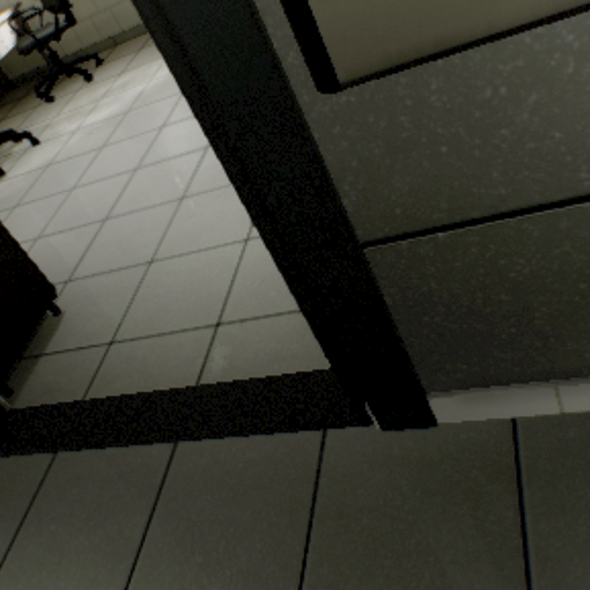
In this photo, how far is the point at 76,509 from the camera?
6.60ft

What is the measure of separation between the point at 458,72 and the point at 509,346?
26.9 inches

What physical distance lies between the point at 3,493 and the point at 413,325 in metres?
1.56

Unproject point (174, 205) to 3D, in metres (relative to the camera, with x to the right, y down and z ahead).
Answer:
(-0.63, -0.46, 3.29)

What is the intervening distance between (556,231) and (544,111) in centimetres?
26

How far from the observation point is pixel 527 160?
1.20m

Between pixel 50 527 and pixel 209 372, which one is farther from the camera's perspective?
pixel 209 372

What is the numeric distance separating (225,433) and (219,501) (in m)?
0.21

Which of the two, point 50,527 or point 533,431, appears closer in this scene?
point 533,431

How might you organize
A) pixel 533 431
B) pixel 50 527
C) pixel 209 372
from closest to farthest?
pixel 533 431
pixel 50 527
pixel 209 372

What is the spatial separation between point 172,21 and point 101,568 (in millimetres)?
1465

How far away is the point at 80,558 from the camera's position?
73.5 inches

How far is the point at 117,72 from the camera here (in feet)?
18.7

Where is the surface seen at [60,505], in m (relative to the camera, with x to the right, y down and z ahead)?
(-0.75, 0.66, 2.05)

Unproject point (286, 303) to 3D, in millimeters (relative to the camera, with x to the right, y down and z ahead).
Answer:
(-39, 25, 2348)

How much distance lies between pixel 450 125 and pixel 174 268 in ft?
6.09

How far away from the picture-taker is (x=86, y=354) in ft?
8.57

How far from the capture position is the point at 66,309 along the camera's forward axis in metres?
2.95

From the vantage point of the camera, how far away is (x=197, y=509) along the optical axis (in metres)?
1.84

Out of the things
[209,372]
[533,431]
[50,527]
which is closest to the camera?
[533,431]

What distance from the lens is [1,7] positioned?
6.42 m

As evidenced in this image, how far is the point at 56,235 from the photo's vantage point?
11.8 ft
